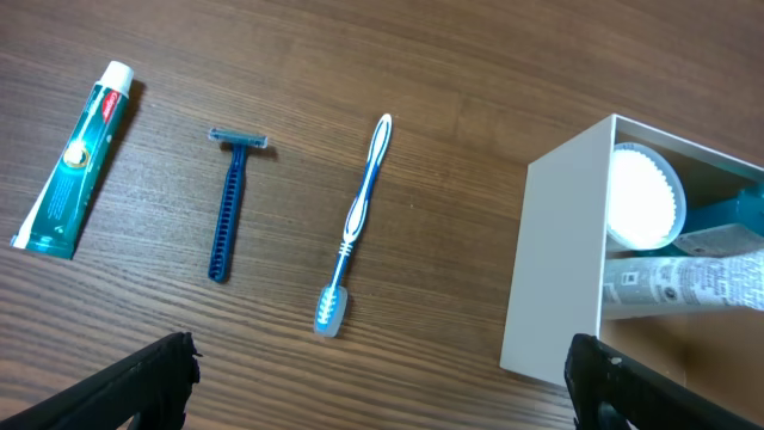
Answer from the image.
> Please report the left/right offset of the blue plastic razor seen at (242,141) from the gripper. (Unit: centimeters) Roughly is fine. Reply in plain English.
Measured sideways from the fingers, the position of the blue plastic razor seen at (242,141) is 11 cm left.
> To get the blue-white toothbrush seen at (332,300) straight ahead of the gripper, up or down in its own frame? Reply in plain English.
In the gripper's own frame, the vertical direction toward the blue-white toothbrush seen at (332,300) is down.
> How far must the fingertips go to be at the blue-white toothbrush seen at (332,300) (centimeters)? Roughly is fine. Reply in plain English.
The gap from the gripper tips to the blue-white toothbrush is around 18 cm.
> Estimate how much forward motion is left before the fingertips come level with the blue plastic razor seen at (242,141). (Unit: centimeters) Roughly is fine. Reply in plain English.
Along the tool axis, the blue plastic razor seen at (242,141) sits beyond the tool tip by 22 cm.
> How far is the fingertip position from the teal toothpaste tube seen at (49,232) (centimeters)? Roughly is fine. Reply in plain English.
Measured at the fingertips, my distance to the teal toothpaste tube is 28 cm.
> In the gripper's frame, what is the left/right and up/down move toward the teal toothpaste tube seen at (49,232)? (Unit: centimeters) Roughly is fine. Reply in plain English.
The in-plane displacement from the gripper axis to the teal toothpaste tube seen at (49,232) amounts to 22 cm left and 5 cm down.
